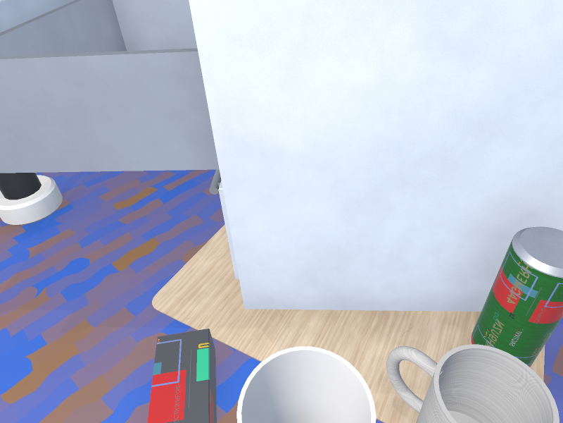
Operator: Which of the mug at pixel (475,387) and point (224,256) is at the front, depth-wise? Return JSON.
Robot: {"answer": "mug at pixel (475,387)"}
Operator: How far off is the can at pixel (524,295) from whoever took this picture? Use cm. Return JSON.
Robot: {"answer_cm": 29.2}
Operator: Please estimate how far the mug at pixel (475,387) lies from the can at pixel (524,295). Use cm. Return JSON.
Robot: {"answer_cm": 7.9}
Operator: I need the actual distance from point (224,256) to point (337,256), not the on-screen one. Use cm. Return JSON.
Robot: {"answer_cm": 17.4}
Operator: How far does the camera sit from point (414,237)? Use cm. Return JSON.
Robot: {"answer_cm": 34.4}
Operator: Distance to point (272,199) exceeds distance to point (267,384) by how much? Use cm. Return JSON.
Robot: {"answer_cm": 4.5}
